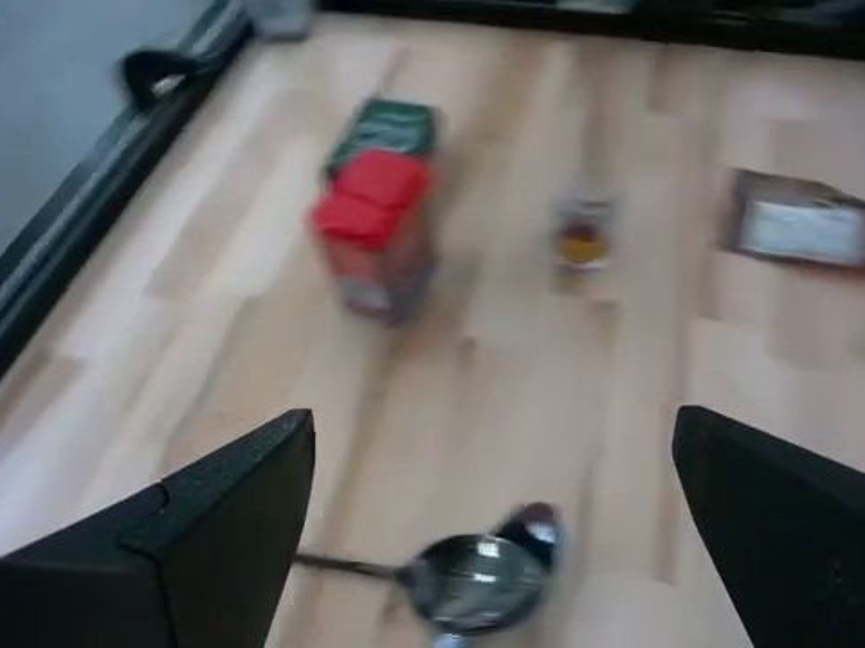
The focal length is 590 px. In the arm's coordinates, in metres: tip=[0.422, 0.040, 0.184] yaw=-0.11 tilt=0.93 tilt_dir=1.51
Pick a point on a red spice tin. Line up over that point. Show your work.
Red spice tin: pixel (368, 222)
Spot straight below the gripper: (495, 594)
Error right in the image ~ -0.057 m
Error up in the image ~ 0.166 m
Image right, in the arm's axes = (cos(yaw), sin(yaw)) = (cos(-0.11), sin(-0.11)) = (0.994, -0.110)
Image up, in the arm's axes = (-sin(yaw), cos(yaw)) = (0.110, 0.994)
Move = error right * image right + error up * image up = -0.057 * (0.994, -0.110) + 0.166 * (0.110, 0.994) = (-0.038, 0.171) m
Goal = tip + move = (0.422, 0.040) + (-0.038, 0.171) = (0.384, 0.211) m
Length of the move = sqrt((-0.038)**2 + 0.171**2) = 0.175 m
Already lined up (within 0.02 m)? 0.175 >= 0.02, so no
